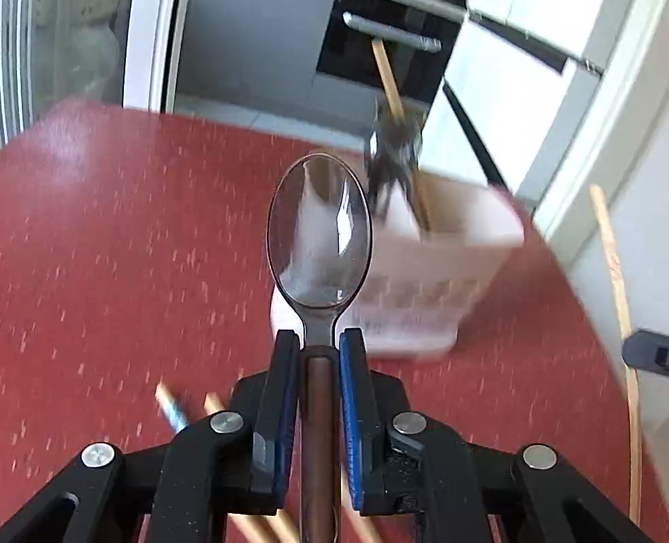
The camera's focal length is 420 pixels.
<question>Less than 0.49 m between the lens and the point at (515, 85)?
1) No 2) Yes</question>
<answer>1</answer>
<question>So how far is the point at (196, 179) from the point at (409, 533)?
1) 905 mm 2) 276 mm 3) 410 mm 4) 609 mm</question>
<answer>3</answer>
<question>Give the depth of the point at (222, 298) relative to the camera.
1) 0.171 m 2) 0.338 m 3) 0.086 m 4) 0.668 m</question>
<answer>2</answer>
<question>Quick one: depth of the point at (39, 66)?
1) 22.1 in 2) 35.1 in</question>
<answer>1</answer>
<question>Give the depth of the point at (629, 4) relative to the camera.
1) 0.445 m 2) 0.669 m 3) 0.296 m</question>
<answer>1</answer>
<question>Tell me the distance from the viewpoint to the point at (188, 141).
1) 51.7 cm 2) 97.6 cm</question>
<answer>1</answer>
